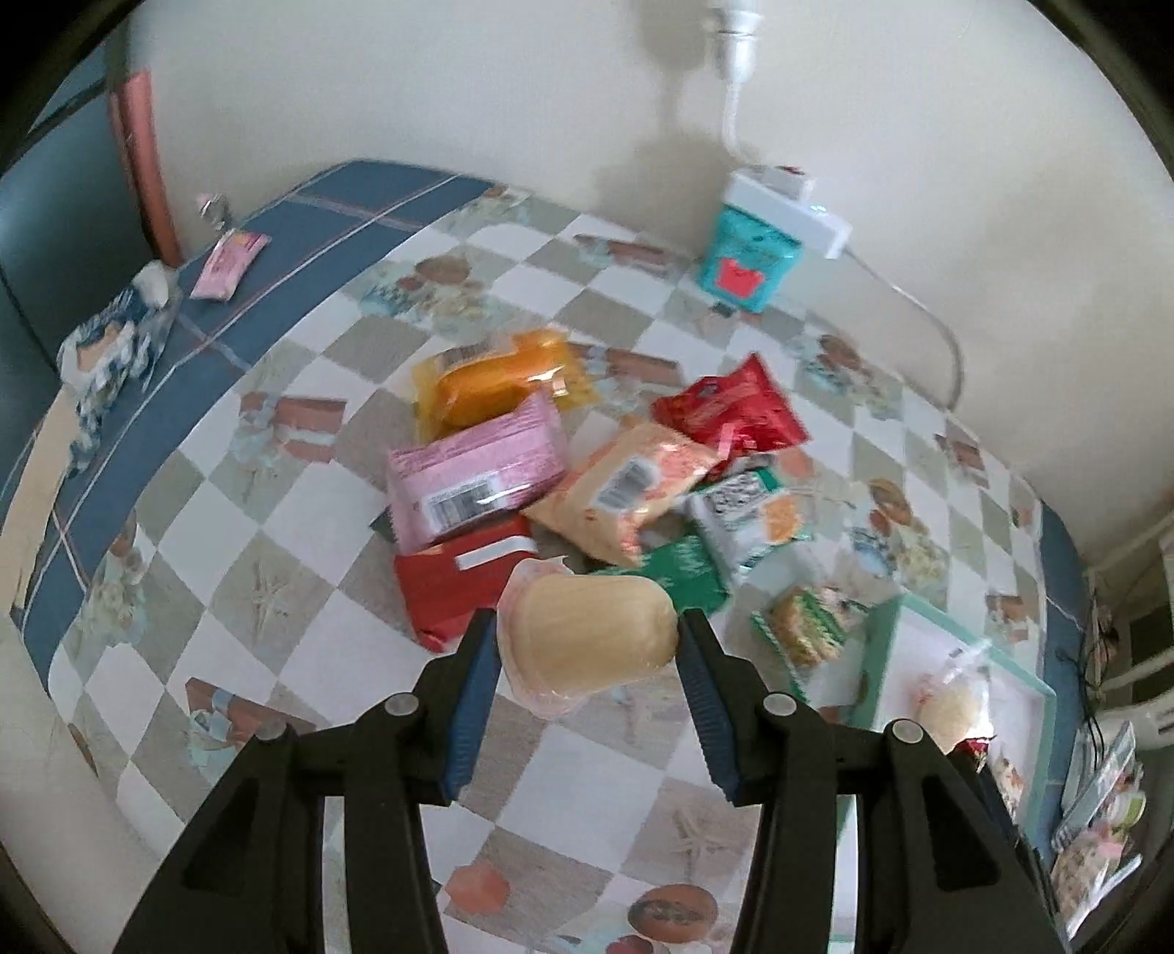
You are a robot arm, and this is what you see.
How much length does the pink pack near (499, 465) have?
10.2 centimetres

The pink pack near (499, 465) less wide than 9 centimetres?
yep

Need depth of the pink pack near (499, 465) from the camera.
22.1 centimetres

